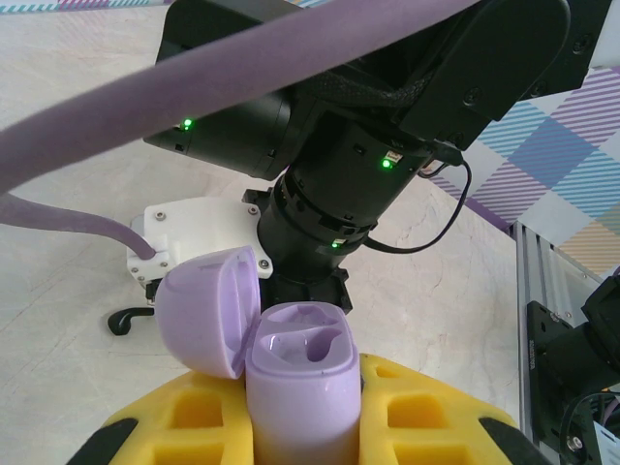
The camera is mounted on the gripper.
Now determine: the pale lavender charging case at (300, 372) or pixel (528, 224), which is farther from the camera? pixel (528, 224)
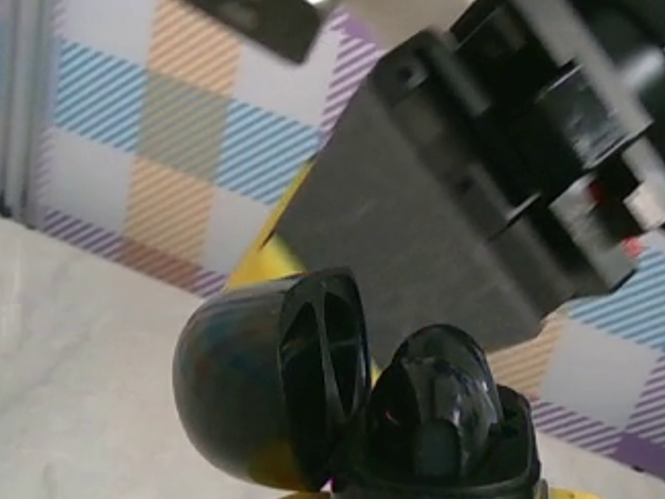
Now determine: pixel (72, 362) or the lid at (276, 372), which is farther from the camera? pixel (72, 362)
